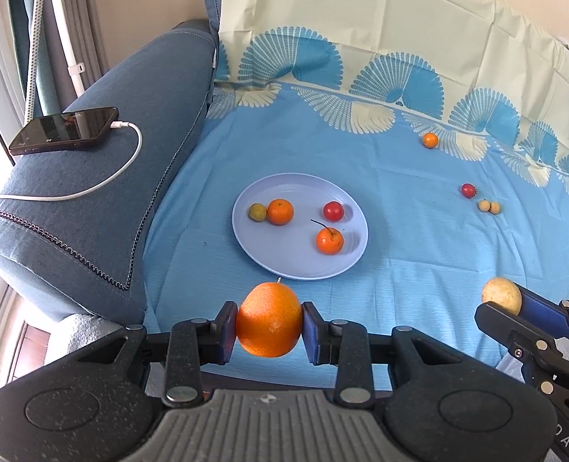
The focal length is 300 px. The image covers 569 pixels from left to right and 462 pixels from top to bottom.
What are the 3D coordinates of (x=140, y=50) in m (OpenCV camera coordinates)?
(-0.307, -0.398, 0.498)

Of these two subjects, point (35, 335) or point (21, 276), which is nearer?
point (21, 276)

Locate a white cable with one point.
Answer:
[120,171]

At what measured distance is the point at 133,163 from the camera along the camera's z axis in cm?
32.6

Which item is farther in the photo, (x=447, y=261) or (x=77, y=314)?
(x=447, y=261)

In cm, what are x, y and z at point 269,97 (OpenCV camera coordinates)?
(-3.3, -31.2, 63.9)

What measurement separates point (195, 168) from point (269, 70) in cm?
33.9

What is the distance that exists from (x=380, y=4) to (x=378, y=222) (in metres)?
0.537

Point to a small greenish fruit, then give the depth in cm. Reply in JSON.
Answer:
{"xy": [257, 212], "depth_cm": 42.1}

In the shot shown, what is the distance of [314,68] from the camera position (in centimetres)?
64.4

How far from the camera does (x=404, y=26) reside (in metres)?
0.556

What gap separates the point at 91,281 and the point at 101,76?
93.9 cm

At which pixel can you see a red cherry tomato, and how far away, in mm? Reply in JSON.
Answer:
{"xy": [333, 210], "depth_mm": 440}

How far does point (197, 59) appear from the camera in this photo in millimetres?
536

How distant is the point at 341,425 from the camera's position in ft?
0.163

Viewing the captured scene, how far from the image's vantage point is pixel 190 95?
1.628ft

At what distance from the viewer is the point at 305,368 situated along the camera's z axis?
1.037ft

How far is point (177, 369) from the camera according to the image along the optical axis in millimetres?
67

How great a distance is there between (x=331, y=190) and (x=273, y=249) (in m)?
0.146

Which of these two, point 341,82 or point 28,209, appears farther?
point 341,82

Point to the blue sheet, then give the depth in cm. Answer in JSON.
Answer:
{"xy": [398, 163], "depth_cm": 57.0}

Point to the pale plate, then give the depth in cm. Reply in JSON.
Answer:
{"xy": [265, 262], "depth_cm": 38.7}

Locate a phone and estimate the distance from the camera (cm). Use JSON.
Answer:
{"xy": [65, 130], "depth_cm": 27.6}
